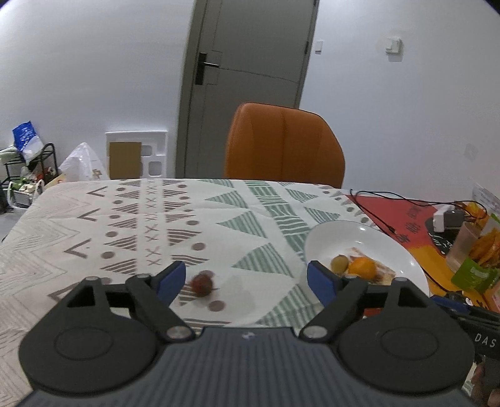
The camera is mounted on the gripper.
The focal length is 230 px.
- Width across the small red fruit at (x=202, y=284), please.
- Somewhere near 2.7 cm.
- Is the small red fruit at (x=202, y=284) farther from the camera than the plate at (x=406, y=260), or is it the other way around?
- The farther one is the plate.
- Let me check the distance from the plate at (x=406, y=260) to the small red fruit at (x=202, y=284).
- Straight line: 31.6 cm.
